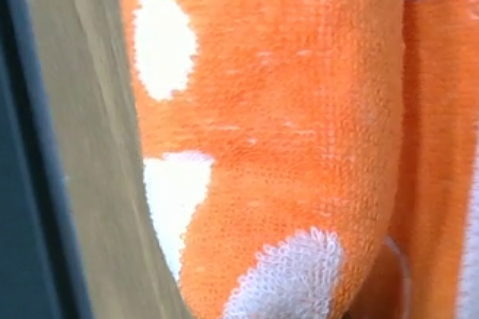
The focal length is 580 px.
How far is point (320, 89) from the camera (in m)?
0.101
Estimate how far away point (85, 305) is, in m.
0.216
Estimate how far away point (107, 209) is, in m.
0.198
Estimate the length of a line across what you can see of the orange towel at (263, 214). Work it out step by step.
Real span ≈ 4.6 cm
Endpoints: (155, 228), (393, 199)
Span in pixels = √((393 - 155)² + (228 - 199)²) = 240 px
